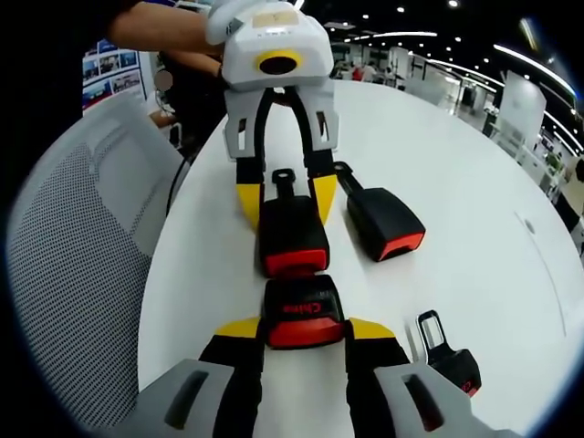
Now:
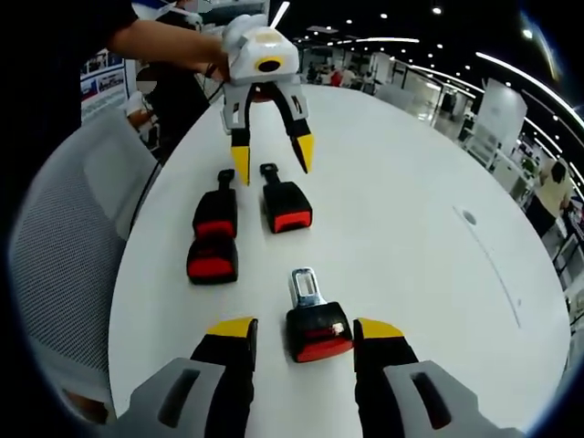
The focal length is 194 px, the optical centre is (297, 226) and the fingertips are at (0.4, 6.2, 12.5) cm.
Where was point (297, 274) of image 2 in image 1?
[421, 318]
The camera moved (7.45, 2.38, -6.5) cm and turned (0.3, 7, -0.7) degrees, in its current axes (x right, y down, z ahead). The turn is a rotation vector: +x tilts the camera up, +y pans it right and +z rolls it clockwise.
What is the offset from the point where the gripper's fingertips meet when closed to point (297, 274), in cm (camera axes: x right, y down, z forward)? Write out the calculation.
Match in image 1: (421, 318)
Lens distortion: too large to triangulate
Depth ≈ 18.7 cm
Right of the camera = (x − centre x) × depth ÷ focal length = (297 − 297) × 18.7 ÷ 194 = 0.0 cm
Down from the camera = (y − centre y) × depth ÷ focal length = (274 − 226) × 18.7 ÷ 194 = 4.6 cm
Offset = (right, down, depth) − fingertips = (0.0, 4.6, 18.7) − (0.4, 6.2, 12.5) = (-0.4, -1.6, 6.2) cm
Between the fingers? no
